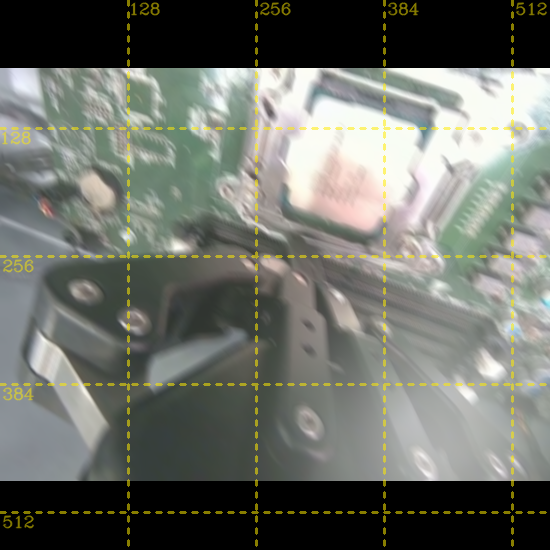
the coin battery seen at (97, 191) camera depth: 6.7in
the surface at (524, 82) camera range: 4.1in
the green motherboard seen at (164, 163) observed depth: 6.2in
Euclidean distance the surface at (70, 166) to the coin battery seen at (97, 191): 0.9in
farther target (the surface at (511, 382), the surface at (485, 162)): The surface at (511, 382)
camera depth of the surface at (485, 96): 4.2in
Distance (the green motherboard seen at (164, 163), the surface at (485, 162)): 5.2in
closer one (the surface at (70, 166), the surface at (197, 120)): The surface at (197, 120)
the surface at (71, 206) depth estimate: 7.5in
